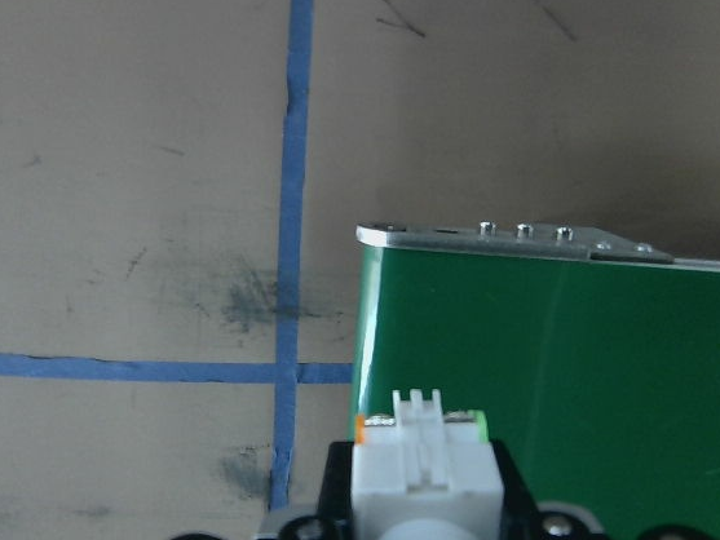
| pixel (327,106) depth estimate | 0.26m |
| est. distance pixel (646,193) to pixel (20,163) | 0.29m |
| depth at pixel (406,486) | 0.12m |
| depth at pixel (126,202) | 0.27m |
